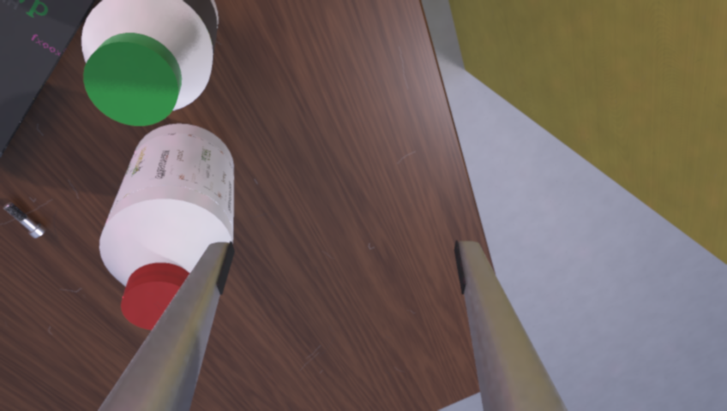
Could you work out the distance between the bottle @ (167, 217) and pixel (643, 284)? Around 2192 millimeters, point to point.
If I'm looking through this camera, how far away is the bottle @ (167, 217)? Roughly 218 millimeters.
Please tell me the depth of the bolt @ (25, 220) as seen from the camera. Estimated at 299 millimeters.
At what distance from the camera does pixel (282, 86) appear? Approximately 297 millimeters.
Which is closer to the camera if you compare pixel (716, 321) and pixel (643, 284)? I'd say pixel (643, 284).
